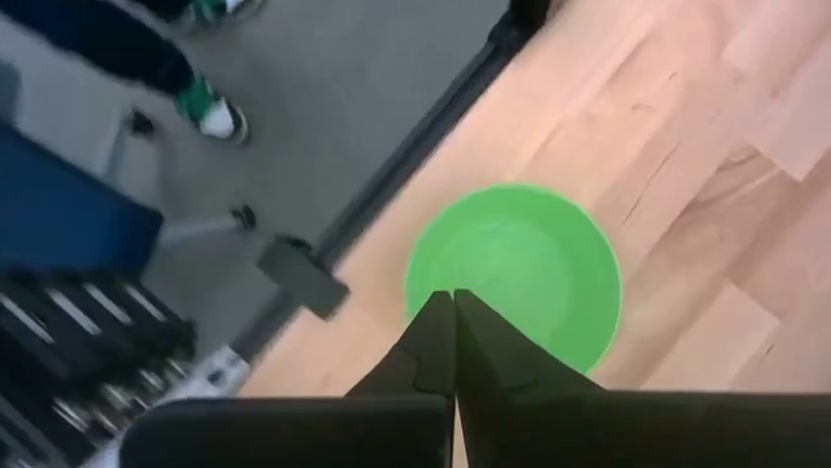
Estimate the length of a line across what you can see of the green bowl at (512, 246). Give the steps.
Real size ~ 11.5 cm
Edge pixels: (421, 236), (621, 298)
Apparent size = sqrt((621 - 421)**2 + (298 - 236)**2) = 209 px
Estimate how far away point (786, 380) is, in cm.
26.6
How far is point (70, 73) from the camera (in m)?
1.095
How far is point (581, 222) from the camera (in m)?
0.237
